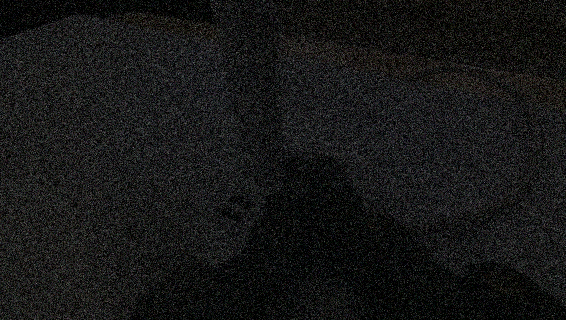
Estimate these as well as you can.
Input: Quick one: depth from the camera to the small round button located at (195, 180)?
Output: The range from the camera to the small round button located at (195, 180) is 6.0 in.
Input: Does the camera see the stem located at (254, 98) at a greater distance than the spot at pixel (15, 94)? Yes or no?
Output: No.
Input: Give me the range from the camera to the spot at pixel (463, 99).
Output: Judging by eye, the spot at pixel (463, 99) is 9.5 in from the camera.
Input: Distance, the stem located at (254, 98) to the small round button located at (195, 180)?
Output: Taking depth into account, the stem located at (254, 98) and the small round button located at (195, 180) are 2.4 in apart.
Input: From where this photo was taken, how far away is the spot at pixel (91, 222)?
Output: The camera is separated from the spot at pixel (91, 222) by 6.8 in.
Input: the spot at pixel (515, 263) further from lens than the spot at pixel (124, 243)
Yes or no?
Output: No.
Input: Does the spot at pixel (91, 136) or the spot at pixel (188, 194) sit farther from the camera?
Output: Of the spot at pixel (91, 136) and the spot at pixel (188, 194), the one sitting further away is the spot at pixel (91, 136).
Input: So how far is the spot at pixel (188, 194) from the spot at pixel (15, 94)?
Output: A string stretched from the spot at pixel (188, 194) to the spot at pixel (15, 94) would measure 11.4 in.
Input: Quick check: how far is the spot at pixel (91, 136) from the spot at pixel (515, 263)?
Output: The spot at pixel (515, 263) lies at a distance from the spot at pixel (91, 136) of about 11.6 in.
